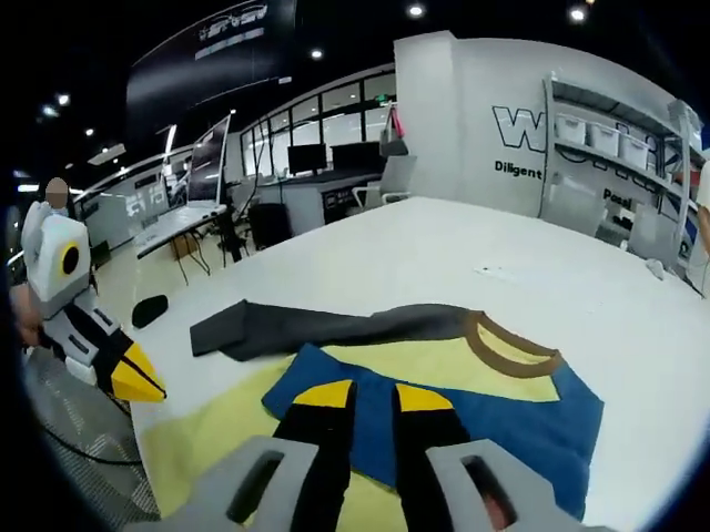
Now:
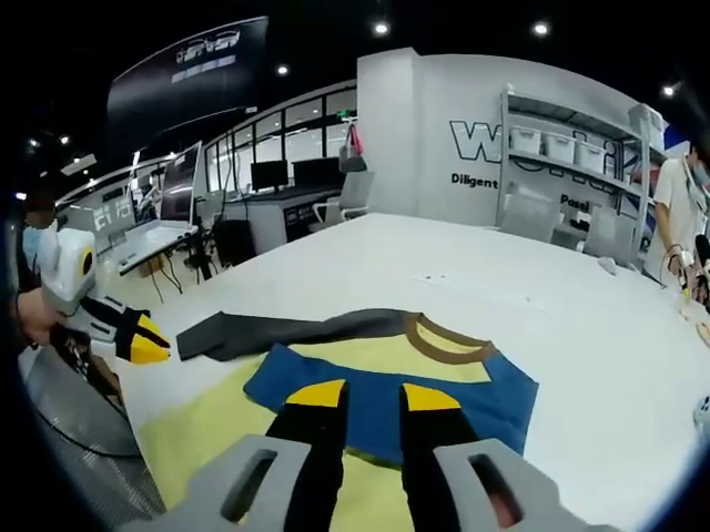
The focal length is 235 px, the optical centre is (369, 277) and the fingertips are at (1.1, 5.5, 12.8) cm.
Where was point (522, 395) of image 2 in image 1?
[589, 417]
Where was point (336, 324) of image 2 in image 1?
[384, 321]
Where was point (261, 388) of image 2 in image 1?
[283, 400]
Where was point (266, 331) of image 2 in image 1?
[298, 327]
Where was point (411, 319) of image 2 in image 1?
[471, 319]
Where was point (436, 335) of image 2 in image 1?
[500, 340]
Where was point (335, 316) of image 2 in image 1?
[382, 311]
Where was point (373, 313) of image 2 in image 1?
[427, 309]
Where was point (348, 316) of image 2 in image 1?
[398, 312]
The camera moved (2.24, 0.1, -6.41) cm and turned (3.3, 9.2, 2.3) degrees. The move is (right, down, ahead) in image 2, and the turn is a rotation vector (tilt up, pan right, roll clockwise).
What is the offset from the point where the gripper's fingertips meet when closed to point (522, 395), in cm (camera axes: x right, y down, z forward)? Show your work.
In image 1: (589, 417)
Lens distortion: too large to triangulate
Depth ≈ 21.0 cm
Right of the camera ≈ 18.3 cm
Down from the camera ≈ 14.1 cm
From the fingertips = (right, down, depth) - fingertips = (18.3, 14.1, 21.0) - (1.1, 5.5, 12.8) = (17.2, 8.6, 8.2) cm
Is that point where the fingertips would close? no
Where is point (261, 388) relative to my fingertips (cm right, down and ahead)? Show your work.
In image 1: (283, 400)
Lens distortion: significant, but it mostly cancels in the depth
Corrected for the turn = (283, 400) rotated by (-3.3, -9.2, -2.3) degrees = (239, 433)
Shift in y = 433 - 388 = 45 px
Pixels from centre = 433 - 277 = 156 px
Depth = (focal length * move down - pixels from centre * move ahead) / shift = (235 * 0.1 - 156 * (-6.41)) / 45 = (23.5 - (-999.96)) / 45 = 1023.46 / 45 = 22.7 cm
Right of the camera ≈ -12.3 cm
Down from the camera ≈ 12.7 cm
From the fingertips = (right, down, depth) - fingertips = (-12.3, 12.7, 22.7) - (1.1, 5.5, 12.8) = (-13.4, 7.2, 9.9) cm
Is that point where the fingertips would close? no
